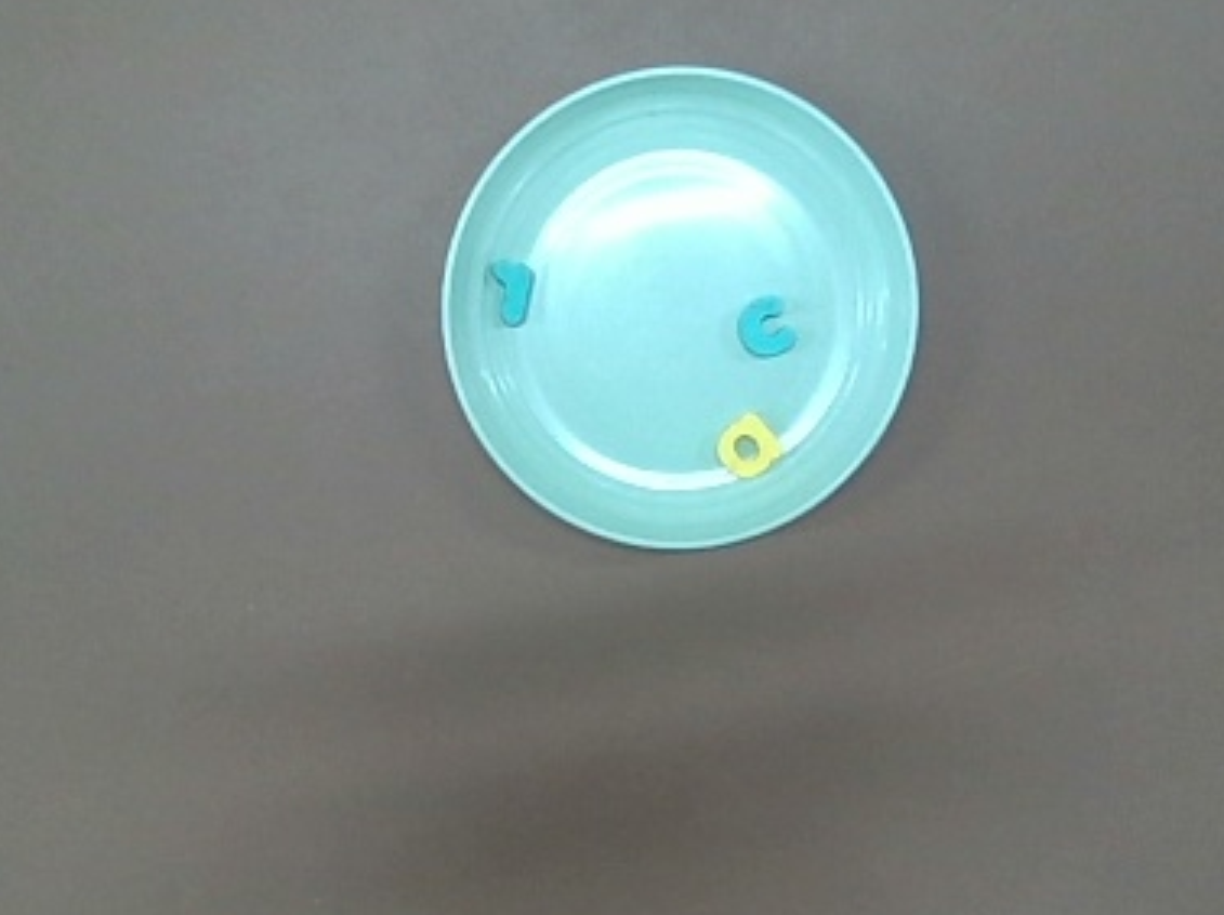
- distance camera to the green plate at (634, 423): 55 cm.
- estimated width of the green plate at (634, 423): 20 cm.
